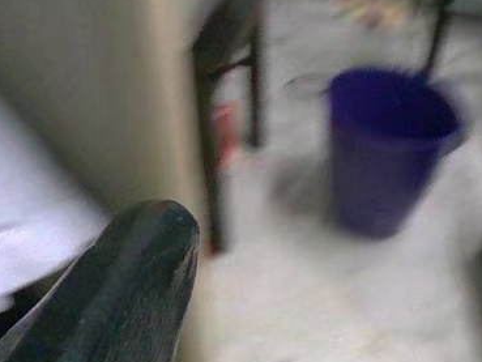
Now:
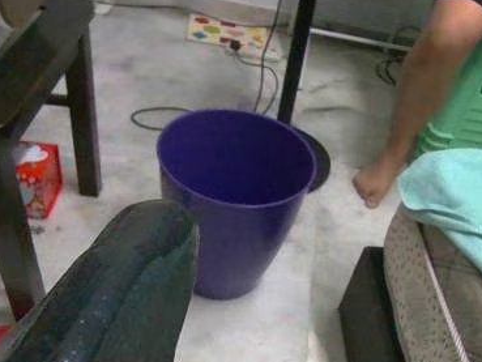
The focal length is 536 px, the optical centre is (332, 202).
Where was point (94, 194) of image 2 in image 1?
[262, 145]
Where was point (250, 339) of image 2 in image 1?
[399, 273]
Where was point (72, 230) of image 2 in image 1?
[241, 176]
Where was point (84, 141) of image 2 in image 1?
[255, 98]
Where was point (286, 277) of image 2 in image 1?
[431, 224]
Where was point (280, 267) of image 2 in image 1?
[424, 214]
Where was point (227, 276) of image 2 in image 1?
[380, 214]
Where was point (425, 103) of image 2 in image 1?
out of view
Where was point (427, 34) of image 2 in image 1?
out of view
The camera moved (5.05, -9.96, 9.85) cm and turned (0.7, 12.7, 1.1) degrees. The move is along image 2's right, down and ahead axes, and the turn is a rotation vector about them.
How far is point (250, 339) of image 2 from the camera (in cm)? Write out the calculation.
In image 1: (399, 273)
Lens distortion: small
With the camera's turn undone = (399, 273) rotated by (-0.7, -12.7, -1.1) degrees = (281, 279)
Parallax in y = 279 − 339 = -60 px
Pixels from centre = 279 − 202 = 77 px
Depth = (focal length × move down − pixels from centre × move ahead) ÷ parallax = (536 × (-9.96) − 77 × 9.85) ÷ (-60) = (-5338.56 − 758.45) ÷ (-60) = -6097.01 ÷ (-60) = 101.6 cm
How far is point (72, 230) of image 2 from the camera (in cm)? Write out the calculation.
In image 1: (241, 176)
Lens distortion: small
With the camera's turn undone = (241, 176) rotated by (-0.7, -12.7, -1.1) degrees = (111, 184)
Parallax in y = 184 − 230 = -46 px
Pixels from centre = 184 − 202 = -18 px
Depth = (focal length × move down − pixels from centre × move ahead) ÷ parallax = (536 × (-9.96) − (-18) × 9.85) ÷ (-46) = (-5338.56 − (-177.3)) ÷ (-46) = -5161.26 ÷ (-46) = 112.2 cm
